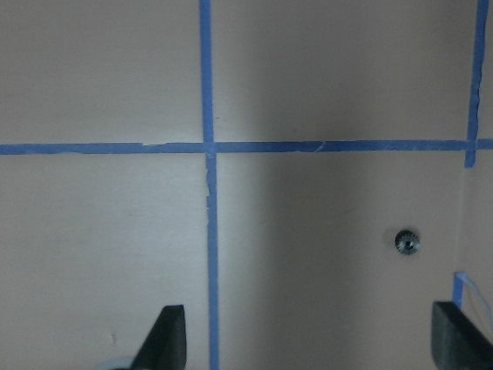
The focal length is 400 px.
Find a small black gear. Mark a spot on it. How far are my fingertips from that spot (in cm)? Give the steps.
Where the fingertips would meet: at (305, 310), depth ≈ 16.0 cm
Small black gear: at (408, 243), depth ≈ 38.5 cm
Ahead = object depth − fingertip depth = 38.5 − 16.0 = 22.5 cm
Right of the fingertips ≈ 11.5 cm
Down from the fingertips ≈ 1.6 cm
Straight-line distance = √(ahead² + right² + down²) = √(22.5² + 11.5² + 1.6²) = 25.3 cm
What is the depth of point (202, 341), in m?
0.412
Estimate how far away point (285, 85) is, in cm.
36.7
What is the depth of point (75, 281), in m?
0.404
